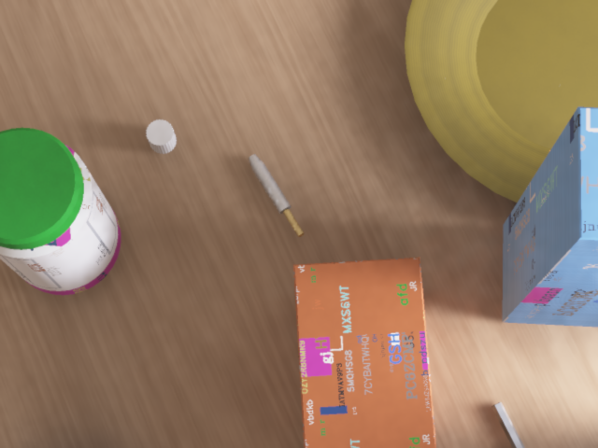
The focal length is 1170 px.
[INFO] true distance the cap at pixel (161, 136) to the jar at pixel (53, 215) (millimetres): 132
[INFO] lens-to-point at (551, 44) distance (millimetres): 700
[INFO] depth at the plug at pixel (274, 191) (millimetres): 674
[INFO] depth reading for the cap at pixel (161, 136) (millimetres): 675
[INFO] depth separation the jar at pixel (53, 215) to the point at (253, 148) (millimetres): 133
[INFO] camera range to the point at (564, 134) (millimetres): 511
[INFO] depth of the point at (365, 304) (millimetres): 589
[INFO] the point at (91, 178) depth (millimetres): 586
